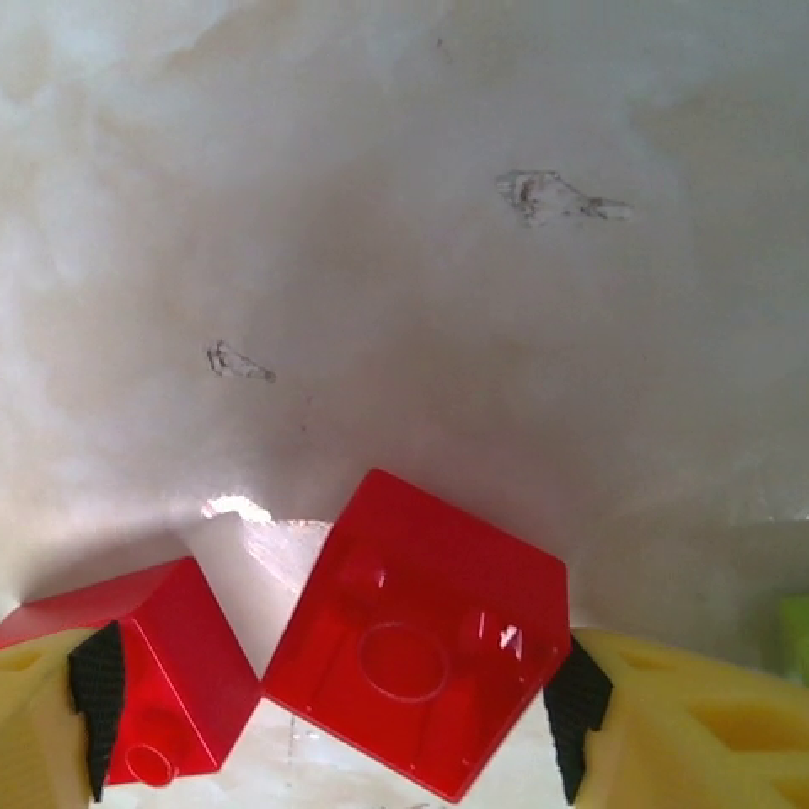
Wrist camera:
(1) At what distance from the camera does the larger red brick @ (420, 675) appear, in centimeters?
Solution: 8.8 centimeters
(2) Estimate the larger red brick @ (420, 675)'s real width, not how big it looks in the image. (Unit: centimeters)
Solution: 3.2 centimeters
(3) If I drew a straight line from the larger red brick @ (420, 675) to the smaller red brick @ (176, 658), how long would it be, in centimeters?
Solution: 4.4 centimeters
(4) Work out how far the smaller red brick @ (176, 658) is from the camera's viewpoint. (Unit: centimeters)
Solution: 11.0 centimeters
